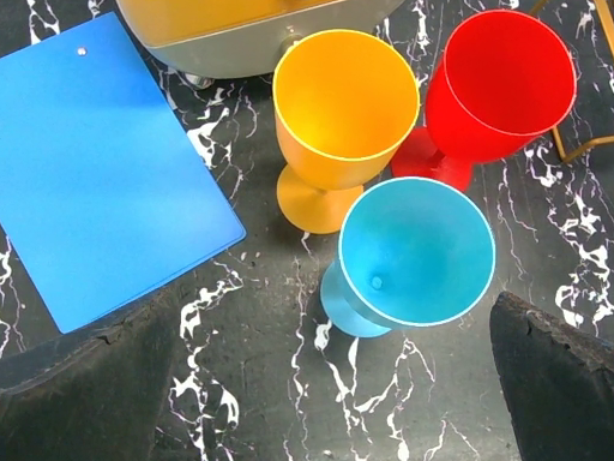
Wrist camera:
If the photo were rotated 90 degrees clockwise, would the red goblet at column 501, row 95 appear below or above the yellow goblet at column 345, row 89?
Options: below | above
below

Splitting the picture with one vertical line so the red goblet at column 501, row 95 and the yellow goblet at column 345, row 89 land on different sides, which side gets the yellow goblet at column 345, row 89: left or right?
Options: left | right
left

